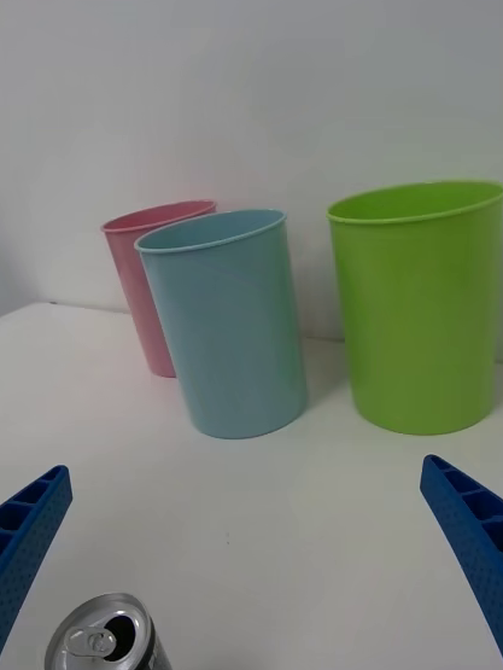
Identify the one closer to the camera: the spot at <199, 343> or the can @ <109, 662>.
can @ <109, 662>
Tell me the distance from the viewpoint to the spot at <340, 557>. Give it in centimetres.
36.4
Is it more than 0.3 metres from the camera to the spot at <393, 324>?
yes
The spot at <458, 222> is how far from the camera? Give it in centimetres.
38.6
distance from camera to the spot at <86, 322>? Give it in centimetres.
97.3
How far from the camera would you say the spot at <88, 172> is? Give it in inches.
33.6
